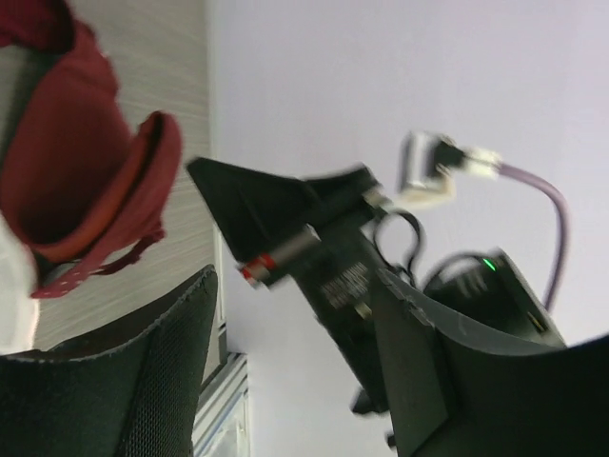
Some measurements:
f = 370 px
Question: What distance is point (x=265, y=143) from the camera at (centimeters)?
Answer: Looks like 62.7 centimeters.

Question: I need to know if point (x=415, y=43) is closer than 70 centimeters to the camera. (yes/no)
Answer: Yes.

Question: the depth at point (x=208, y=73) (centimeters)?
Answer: It's roughly 53.2 centimeters from the lens.

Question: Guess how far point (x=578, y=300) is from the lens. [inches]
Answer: I'd estimate 21.7 inches.

